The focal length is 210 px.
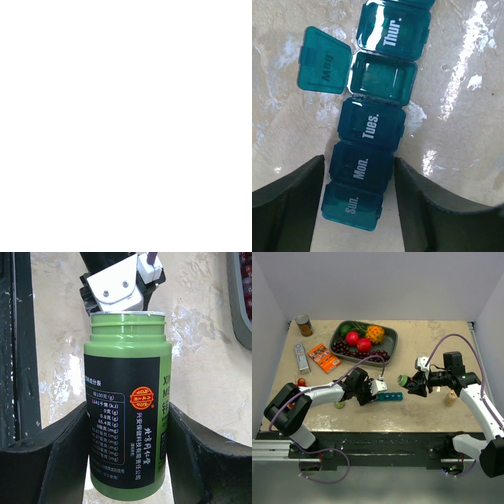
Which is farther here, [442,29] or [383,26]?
[442,29]

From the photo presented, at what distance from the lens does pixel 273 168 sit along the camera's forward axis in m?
0.16

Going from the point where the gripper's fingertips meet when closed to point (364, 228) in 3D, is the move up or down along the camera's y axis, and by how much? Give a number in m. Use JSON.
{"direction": "down", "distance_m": 0.043}

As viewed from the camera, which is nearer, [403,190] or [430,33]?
[403,190]

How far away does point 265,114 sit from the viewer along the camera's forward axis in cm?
15.4

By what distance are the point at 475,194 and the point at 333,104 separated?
0.12 meters

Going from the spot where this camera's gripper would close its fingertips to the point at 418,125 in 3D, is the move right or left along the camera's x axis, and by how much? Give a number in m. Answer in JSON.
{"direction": "right", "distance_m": 0.042}

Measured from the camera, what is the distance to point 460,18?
13.5 cm

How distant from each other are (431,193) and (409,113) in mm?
72

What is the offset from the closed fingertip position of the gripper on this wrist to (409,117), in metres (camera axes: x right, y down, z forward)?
(0.036, -0.031, 0.000)

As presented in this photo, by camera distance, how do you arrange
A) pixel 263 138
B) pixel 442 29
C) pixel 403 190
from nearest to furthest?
pixel 403 190 → pixel 442 29 → pixel 263 138

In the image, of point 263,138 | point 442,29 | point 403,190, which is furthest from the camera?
point 263,138

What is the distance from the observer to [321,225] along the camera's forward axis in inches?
6.54

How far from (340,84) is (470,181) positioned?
0.12m

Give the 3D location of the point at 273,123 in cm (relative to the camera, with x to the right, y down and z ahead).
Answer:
(-8.1, -0.2, 15.5)

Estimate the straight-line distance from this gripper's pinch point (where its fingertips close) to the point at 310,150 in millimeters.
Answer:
41

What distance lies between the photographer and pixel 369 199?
5.21 inches

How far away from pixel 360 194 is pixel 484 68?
118 millimetres

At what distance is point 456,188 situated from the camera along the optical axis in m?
0.15

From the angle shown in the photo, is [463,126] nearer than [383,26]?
No

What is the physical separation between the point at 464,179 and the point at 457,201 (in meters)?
0.09

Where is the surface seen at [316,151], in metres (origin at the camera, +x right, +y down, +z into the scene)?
(-0.047, 0.020, 0.156)

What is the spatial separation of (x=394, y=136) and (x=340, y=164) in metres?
0.04

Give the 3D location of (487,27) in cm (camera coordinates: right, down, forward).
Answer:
(7.1, -6.4, 13.5)

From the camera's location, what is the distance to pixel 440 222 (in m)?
0.06

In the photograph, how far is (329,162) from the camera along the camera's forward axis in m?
0.16

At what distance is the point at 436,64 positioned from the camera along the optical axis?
0.14 meters
